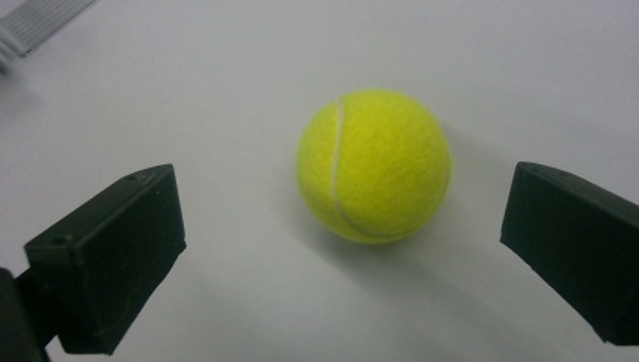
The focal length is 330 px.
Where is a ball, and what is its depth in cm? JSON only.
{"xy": [376, 165], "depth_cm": 11.3}
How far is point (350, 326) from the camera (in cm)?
14.7
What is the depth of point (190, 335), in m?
0.160
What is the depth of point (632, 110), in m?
0.161
